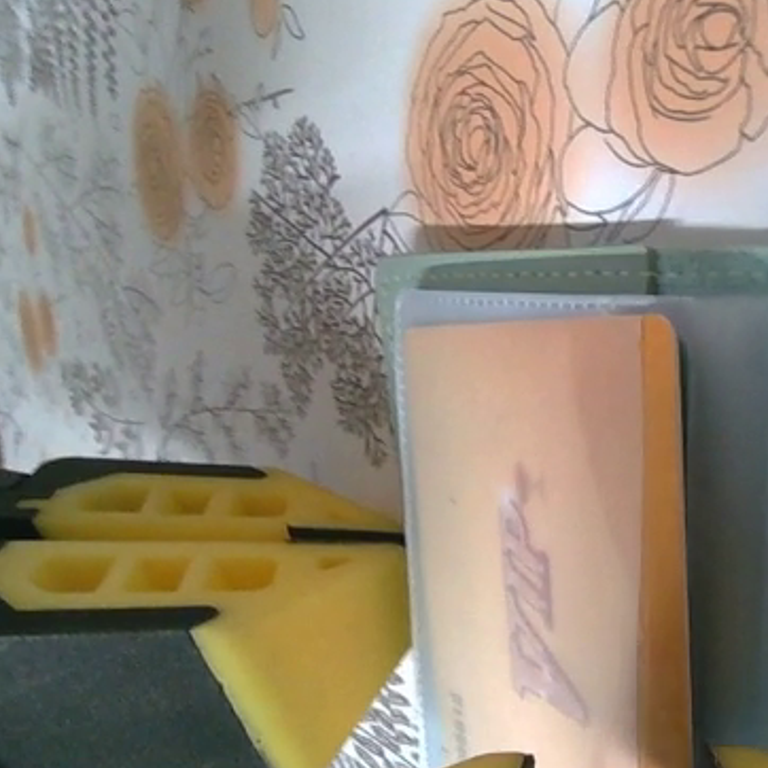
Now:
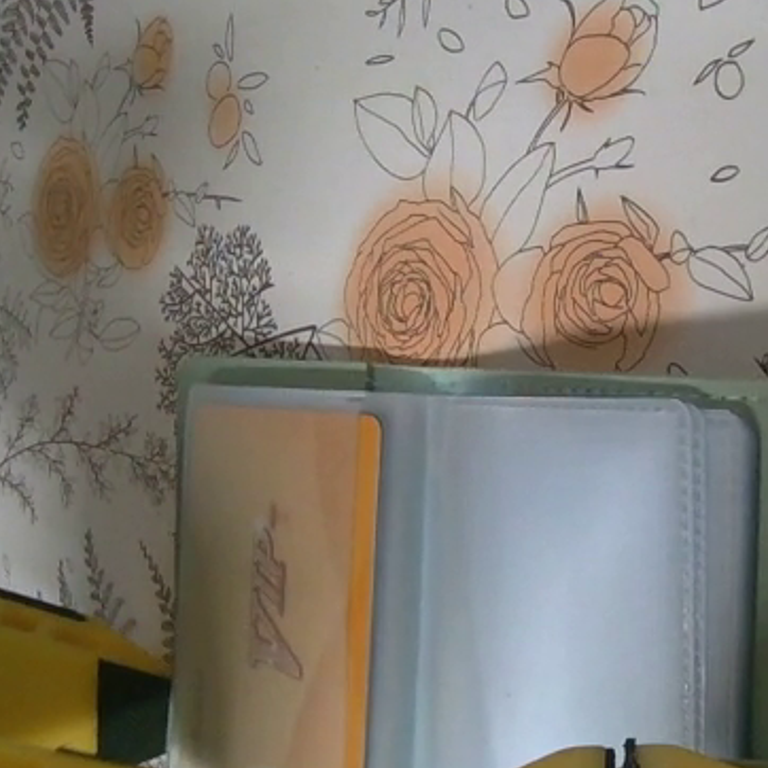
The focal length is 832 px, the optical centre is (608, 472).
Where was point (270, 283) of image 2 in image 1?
[336, 174]
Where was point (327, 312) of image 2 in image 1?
[395, 188]
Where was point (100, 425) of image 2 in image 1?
[223, 385]
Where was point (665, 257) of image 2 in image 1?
out of view
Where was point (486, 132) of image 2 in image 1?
out of view
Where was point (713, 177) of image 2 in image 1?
out of view
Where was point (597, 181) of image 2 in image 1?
out of view
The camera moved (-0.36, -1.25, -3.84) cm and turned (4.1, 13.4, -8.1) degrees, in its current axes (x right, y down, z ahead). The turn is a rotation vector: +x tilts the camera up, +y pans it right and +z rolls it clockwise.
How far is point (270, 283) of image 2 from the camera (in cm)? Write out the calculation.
In image 1: (336, 174)
Lens distortion: small
With the camera's turn undone = (336, 174) rotated by (-4.1, -13.4, 8.1) degrees = (156, 160)
Parallax in y = 160 - 283 = -123 px
Pixels from centre = 160 - 472 = -312 px
Depth = (focal length * move down - pixels from centre * move ahead) / parallax = (832 * (-1.25) - (-312) * (-3.84)) / (-123) = (-1040 - 1198.08) / (-123) = -2238.08 / (-123) = 18.2 cm
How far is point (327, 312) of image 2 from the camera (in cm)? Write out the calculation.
In image 1: (395, 188)
Lens distortion: small
With the camera's turn undone = (395, 188) rotated by (-4.1, -13.4, 8.1) degrees = (222, 189)
Parallax in y = 189 - 312 = -123 px
Pixels from centre = 189 - 472 = -283 px
Depth = (focal length * move down - pixels from centre * move ahead) / parallax = (832 * (-1.25) - (-283) * (-3.84)) / (-123) = (-1040 - 1086.72) / (-123) = -2126.72 / (-123) = 17.3 cm
